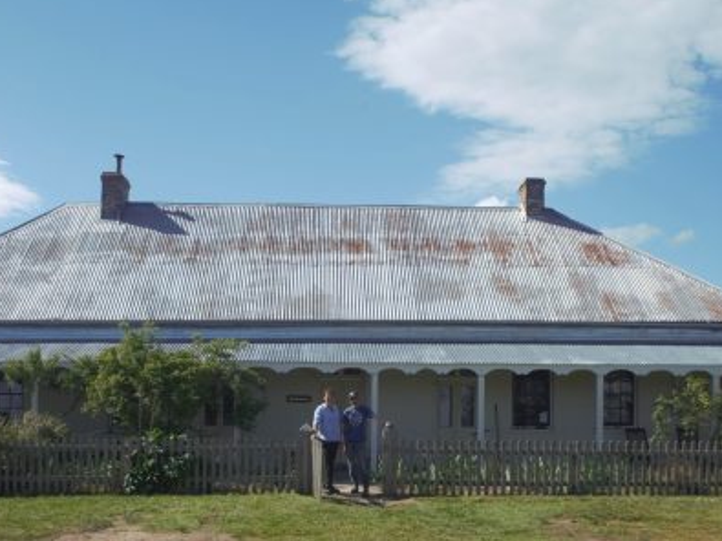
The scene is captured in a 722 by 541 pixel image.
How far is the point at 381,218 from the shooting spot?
90.2ft

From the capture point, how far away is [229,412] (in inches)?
837

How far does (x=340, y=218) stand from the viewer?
27.4m

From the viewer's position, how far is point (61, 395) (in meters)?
22.1

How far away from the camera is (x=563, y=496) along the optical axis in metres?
15.0

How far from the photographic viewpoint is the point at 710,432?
19.0m

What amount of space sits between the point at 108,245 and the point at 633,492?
15418 millimetres

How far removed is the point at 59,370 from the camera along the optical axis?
66.2ft

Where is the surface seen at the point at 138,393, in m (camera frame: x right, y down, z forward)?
(-3.83, 2.12, 16.97)

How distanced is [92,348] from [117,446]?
7.03 metres

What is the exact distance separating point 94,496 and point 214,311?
8761mm

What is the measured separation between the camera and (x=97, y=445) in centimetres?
1497

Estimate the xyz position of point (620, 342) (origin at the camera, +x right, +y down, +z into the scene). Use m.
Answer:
(5.94, 1.65, 22.74)

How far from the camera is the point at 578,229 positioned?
89.7 ft

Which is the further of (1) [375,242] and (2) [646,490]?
(1) [375,242]

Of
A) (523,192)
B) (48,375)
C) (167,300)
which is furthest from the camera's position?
(523,192)

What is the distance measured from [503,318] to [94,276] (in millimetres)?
9932

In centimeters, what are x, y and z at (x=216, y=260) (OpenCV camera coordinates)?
(-366, -25, 2512)

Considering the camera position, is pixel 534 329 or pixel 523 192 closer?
pixel 534 329

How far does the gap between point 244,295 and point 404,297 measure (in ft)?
12.6

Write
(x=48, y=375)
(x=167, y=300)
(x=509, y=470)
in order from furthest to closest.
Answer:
(x=167, y=300), (x=48, y=375), (x=509, y=470)

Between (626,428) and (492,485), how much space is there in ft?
26.5

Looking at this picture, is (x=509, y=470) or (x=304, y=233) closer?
(x=509, y=470)
